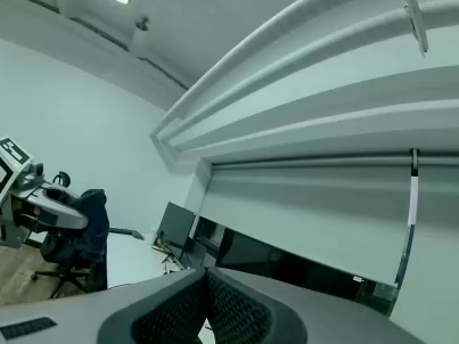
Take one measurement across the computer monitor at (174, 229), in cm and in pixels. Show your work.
Real size: about 39.3 cm
Edge pixels: (168, 249), (182, 207)
Size in pixels = sqrt((182 - 168)^2 + (249 - 207)^2) = 44 px
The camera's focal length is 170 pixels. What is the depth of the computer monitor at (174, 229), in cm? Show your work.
Depth = focal length * real size / size in pixels = 170 * 39.3 / 44 = 151.8 cm
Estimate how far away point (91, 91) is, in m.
1.92
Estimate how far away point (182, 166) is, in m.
2.25
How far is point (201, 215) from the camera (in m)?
1.91
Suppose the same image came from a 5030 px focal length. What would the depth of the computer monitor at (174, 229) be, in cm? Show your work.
Depth = focal length * real size / size in pixels = 5030 * 39.3 / 44 = 4492.7 cm
